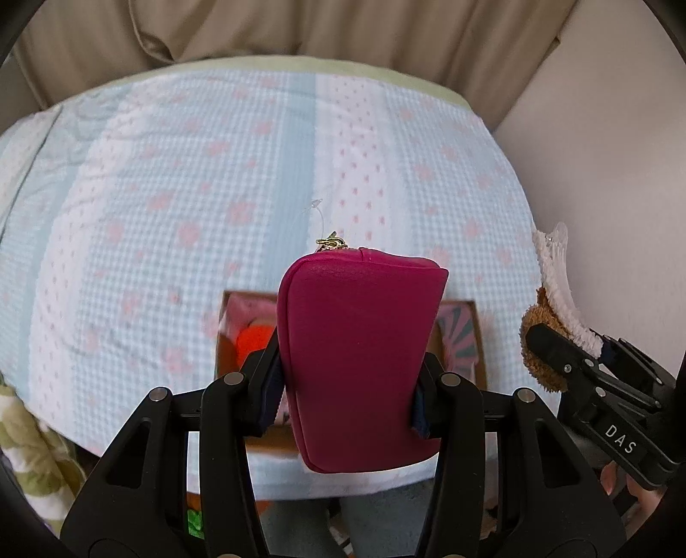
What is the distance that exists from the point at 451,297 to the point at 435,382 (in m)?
0.412

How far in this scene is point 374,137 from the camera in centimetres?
56.3

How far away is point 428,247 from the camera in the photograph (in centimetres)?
48.5

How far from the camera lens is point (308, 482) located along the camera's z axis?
29.4cm

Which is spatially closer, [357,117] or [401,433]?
[401,433]

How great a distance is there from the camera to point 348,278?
0.259ft

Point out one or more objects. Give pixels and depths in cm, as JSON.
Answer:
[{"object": "magenta pouch", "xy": [360, 356], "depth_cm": 8.3}, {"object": "pale-blue gingham bedspread", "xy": [172, 206], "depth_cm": 40.8}]

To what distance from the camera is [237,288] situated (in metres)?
0.388

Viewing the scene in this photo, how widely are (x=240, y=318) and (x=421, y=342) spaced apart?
268mm

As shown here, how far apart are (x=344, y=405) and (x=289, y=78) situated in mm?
791

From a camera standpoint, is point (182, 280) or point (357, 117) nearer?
point (182, 280)

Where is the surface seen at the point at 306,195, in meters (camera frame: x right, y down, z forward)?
(-0.066, -0.130, 0.471)

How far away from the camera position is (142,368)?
30.3cm

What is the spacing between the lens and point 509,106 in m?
0.729

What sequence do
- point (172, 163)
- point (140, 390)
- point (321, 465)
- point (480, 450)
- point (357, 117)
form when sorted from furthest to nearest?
point (357, 117) → point (172, 163) → point (140, 390) → point (321, 465) → point (480, 450)

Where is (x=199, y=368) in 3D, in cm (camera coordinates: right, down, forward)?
(-21.1, 15.0, 32.8)

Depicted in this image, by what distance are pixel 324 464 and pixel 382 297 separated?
3.24 inches

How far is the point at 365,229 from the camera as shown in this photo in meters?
0.471
